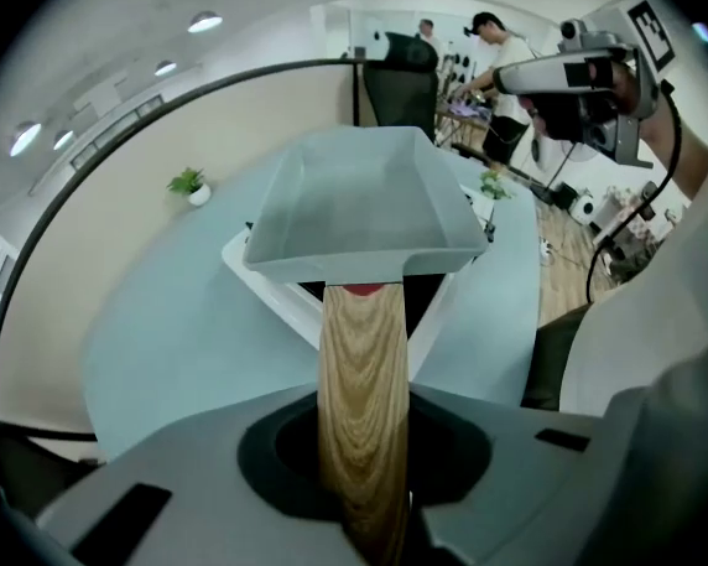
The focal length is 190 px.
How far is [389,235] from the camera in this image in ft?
0.493

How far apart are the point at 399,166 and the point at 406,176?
0.019 meters

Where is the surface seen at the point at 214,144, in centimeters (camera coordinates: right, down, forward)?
(-38.7, -38.8, 38.2)

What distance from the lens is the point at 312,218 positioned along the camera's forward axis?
165mm

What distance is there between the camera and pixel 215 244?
0.320m

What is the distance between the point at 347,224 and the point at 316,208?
0.040 m

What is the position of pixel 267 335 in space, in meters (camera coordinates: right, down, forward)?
(-0.114, 0.069, 0.231)

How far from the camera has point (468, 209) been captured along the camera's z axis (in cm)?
12.5

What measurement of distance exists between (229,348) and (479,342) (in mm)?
343

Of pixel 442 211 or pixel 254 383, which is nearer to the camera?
pixel 442 211

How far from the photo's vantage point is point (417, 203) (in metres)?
0.161

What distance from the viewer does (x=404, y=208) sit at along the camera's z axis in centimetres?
16.0

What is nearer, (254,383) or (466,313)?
(254,383)

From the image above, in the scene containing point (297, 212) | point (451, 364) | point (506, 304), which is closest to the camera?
point (297, 212)

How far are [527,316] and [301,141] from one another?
1.388 ft

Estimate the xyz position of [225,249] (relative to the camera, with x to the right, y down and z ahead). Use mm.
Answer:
(-165, -44, 214)

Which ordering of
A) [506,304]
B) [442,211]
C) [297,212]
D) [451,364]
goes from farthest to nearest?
[506,304] → [451,364] → [297,212] → [442,211]

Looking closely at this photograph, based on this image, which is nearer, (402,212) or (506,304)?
(402,212)

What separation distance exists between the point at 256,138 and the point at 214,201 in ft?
0.888

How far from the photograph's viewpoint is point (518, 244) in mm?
315

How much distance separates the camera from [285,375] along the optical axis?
0.205m

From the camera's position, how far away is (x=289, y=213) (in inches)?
7.00

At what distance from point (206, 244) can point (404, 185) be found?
1.252 ft
